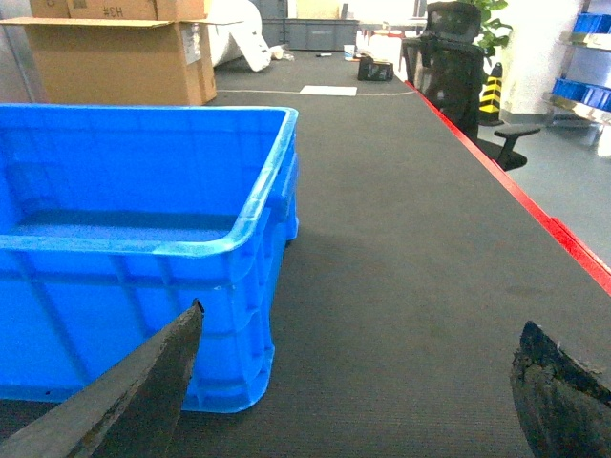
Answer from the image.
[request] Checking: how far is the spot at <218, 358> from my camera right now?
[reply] 0.282 m
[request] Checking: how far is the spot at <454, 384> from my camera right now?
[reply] 0.340 m
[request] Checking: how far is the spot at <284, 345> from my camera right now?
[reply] 0.374 m
